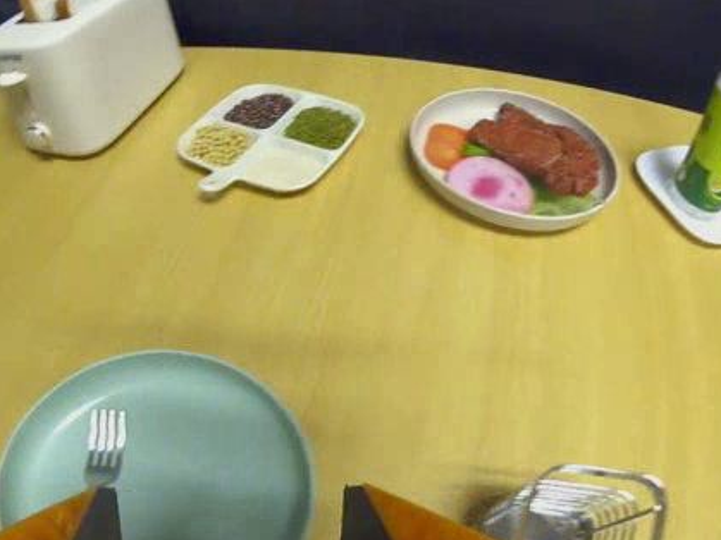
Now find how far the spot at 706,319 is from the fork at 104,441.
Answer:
47.0 cm
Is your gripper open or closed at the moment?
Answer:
It's open.
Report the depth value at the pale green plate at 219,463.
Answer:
31.8 cm
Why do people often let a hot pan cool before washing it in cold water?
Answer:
A sudden change in temperature can warp the pan.
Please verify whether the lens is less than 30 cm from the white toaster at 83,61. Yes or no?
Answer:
no
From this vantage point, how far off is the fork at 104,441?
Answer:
31.8 cm
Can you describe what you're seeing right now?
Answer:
I see a light wooden table with a white toaster, a divided dish of beans and grains, a bowl of meat and vegetables, a green can on a white coaster or tray, a metal wire rack and a pale green plate with a fork on it.
